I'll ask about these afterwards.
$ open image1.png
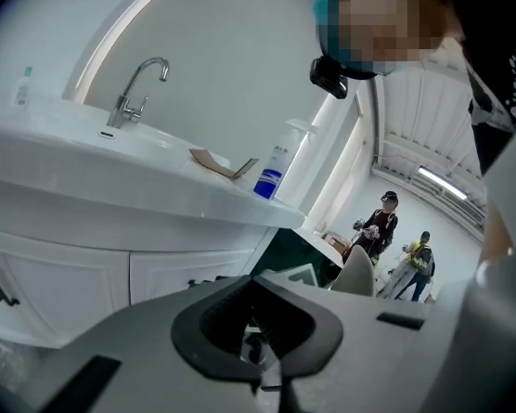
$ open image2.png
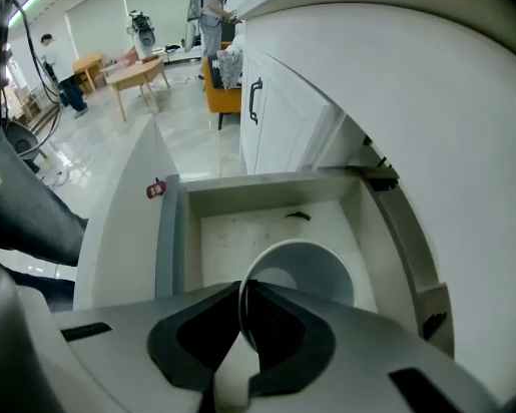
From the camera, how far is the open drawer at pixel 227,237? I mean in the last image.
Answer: 184 millimetres
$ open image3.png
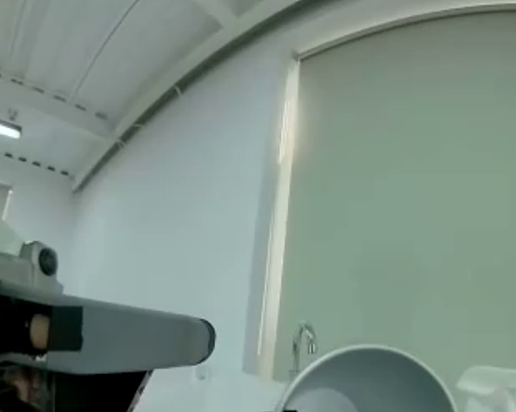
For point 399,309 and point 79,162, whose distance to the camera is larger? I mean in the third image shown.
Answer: point 79,162
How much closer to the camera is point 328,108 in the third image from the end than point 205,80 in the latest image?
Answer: 935 millimetres
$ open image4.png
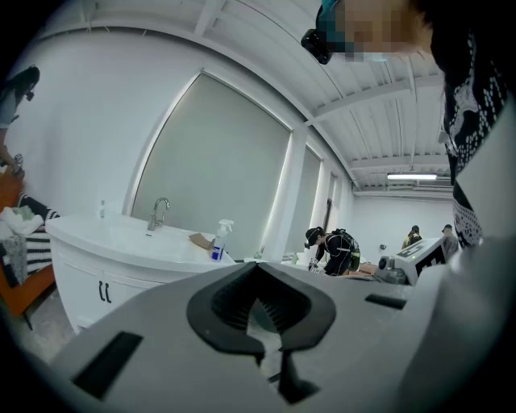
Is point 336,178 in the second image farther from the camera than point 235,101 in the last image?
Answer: no
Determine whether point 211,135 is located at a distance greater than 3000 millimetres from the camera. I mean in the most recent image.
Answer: no
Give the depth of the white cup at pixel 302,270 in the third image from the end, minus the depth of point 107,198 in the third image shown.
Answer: -2549 millimetres
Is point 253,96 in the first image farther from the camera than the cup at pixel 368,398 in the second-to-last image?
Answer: yes
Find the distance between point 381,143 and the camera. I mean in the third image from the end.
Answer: 81 millimetres
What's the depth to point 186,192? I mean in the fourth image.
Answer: 1072 millimetres
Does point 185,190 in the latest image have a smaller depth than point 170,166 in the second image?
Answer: no
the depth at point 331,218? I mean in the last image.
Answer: 2738 millimetres
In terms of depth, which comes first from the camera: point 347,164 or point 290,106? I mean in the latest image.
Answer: point 290,106
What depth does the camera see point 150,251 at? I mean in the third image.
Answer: 1556 millimetres
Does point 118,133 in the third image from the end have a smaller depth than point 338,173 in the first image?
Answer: yes
